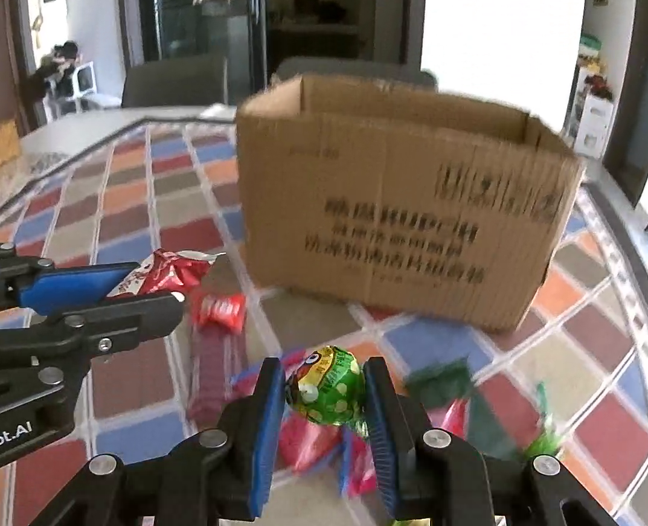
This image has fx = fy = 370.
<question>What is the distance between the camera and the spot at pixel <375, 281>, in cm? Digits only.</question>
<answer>27.4</answer>
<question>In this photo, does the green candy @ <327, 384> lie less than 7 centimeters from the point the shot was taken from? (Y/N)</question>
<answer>N</answer>
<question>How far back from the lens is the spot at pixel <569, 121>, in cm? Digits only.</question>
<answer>292.3</answer>
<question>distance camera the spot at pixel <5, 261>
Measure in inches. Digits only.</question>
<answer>4.2</answer>
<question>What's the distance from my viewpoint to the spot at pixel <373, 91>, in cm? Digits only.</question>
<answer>31.8</answer>
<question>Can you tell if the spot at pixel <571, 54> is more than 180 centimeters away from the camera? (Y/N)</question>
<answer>N</answer>
